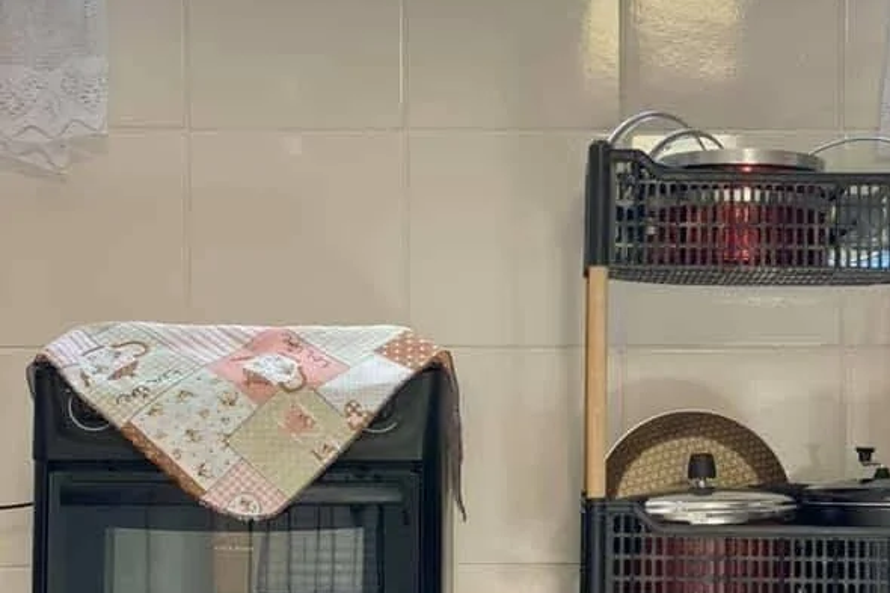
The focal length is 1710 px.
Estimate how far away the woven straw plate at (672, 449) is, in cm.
228.7
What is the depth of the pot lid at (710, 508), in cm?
205.1
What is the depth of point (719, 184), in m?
2.053
